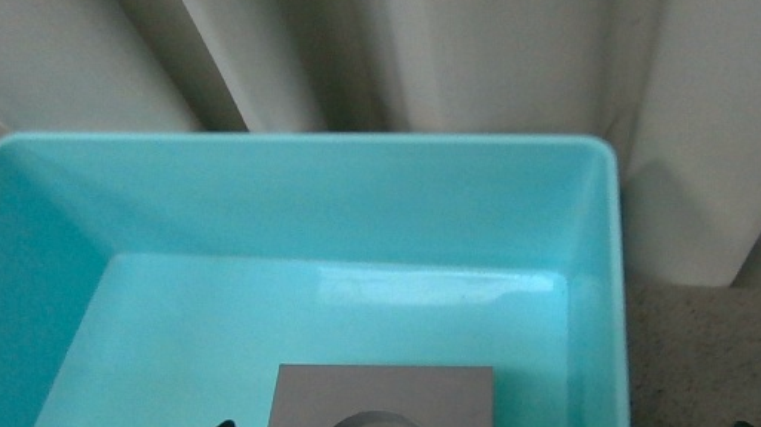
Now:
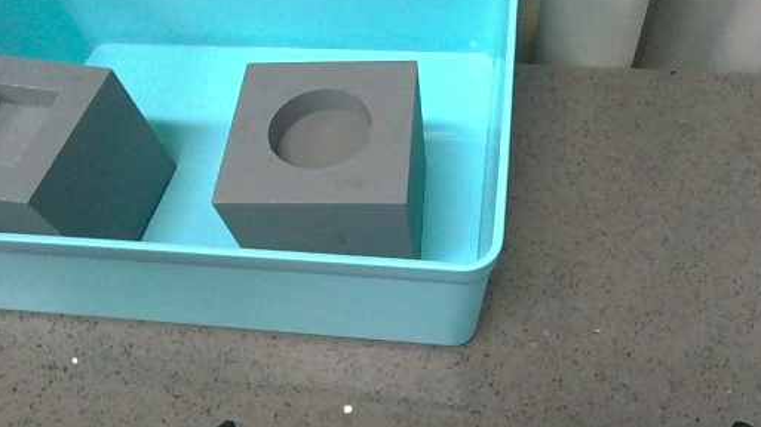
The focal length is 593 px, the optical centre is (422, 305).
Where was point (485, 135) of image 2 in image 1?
[566, 388]
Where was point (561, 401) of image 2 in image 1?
out of view
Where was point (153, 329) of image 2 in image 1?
out of view
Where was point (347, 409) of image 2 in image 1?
out of view
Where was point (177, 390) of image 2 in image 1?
out of view
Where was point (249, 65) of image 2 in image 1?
[283, 367]
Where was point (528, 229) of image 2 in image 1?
out of view
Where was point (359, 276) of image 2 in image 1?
out of view
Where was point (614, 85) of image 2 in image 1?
[718, 312]
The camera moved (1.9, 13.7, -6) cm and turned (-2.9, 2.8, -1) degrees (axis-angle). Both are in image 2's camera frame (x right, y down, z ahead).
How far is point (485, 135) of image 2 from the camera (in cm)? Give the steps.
In image 1: (566, 388)
Lens distortion: small
Corrected for the turn = (566, 388) rotated by (2.9, -2.8, 1) degrees = (534, 359)
Disparity in y = 359 - 135 = 224 px
Pixels from centre = 359 - 305 = 54 px
Depth = (focal length * move down - pixels from centre * move ahead) / disparity = (593 * 13.7 - 54 * (-6)) / 224 = (8124.1 - (-324)) / 224 = 8448.1 / 224 = 37.7 cm
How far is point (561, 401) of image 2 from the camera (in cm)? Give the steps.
In image 1: out of view, so can't triangulate
Depth ~ 29.9 cm
